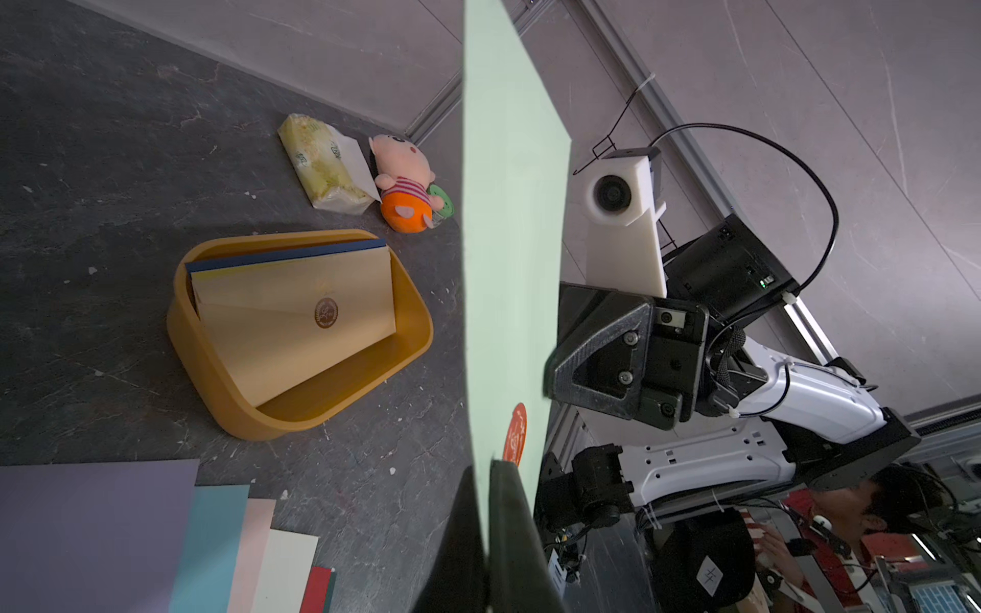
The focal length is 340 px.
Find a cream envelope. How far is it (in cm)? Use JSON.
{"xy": [291, 315], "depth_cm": 31.4}
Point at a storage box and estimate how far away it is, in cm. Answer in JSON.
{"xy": [212, 379], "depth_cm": 24.3}
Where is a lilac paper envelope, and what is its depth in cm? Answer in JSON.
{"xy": [93, 522], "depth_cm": 20.4}
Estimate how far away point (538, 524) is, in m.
0.501
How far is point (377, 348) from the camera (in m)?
0.420
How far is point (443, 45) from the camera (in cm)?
72.4
